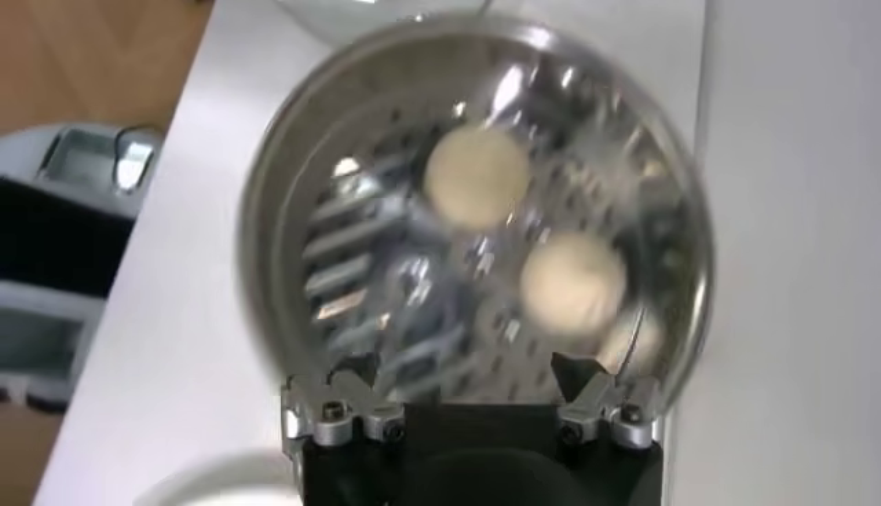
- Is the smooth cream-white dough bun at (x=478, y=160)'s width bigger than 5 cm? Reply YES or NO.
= YES
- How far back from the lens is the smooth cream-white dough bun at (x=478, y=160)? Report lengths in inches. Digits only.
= 12.2
